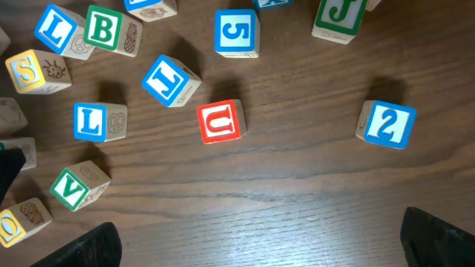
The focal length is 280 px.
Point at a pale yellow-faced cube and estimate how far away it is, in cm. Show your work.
Pixel: (37, 67)
Edges: (30, 50), (46, 93)
Size in the image = sqrt((46 - 30)^2 + (93 - 50)^2) = 46 px
True size: about 3.8 cm
Distance = focal length * true size / size in the image = 280 * 3.8 / 46 = 23.1 cm
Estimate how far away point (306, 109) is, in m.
0.23
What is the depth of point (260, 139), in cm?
23.9
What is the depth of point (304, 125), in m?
0.23
